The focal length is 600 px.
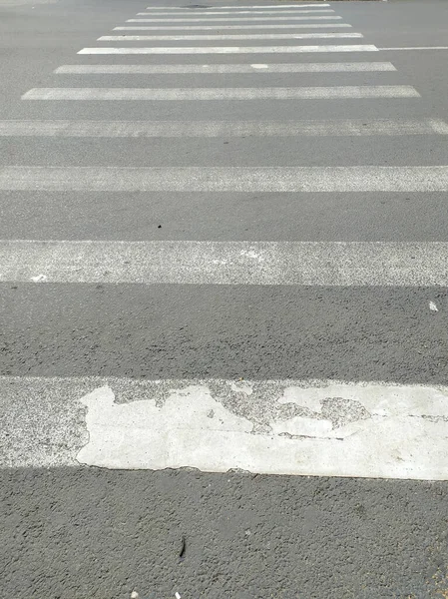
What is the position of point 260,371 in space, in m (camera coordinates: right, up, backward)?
(0.24, -0.47, -3.90)

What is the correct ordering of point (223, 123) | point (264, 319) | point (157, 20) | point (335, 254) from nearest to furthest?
point (264, 319) < point (335, 254) < point (223, 123) < point (157, 20)

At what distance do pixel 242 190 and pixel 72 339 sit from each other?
2.89 m

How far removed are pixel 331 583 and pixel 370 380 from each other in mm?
1422

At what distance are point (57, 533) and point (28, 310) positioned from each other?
80.0 inches

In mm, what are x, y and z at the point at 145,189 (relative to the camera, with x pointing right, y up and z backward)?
(-842, 1177, -6457)

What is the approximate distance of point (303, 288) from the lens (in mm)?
4734

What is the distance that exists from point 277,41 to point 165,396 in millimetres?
11311

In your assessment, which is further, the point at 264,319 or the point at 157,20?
the point at 157,20

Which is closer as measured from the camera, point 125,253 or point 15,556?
point 15,556

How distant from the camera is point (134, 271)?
502cm

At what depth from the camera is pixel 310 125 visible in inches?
324

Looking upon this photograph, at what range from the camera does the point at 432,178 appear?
6.57 m

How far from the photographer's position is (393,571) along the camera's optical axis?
107 inches

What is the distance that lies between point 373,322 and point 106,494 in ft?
7.36

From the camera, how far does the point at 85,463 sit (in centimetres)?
326

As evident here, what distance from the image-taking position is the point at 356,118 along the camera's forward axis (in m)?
8.41

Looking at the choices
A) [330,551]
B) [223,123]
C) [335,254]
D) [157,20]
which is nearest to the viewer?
[330,551]

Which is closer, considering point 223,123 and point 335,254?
point 335,254

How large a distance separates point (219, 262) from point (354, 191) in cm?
202

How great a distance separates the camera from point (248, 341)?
417cm

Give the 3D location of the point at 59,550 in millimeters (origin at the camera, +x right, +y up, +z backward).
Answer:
(-770, -1173, -2828)

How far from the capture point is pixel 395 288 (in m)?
4.71
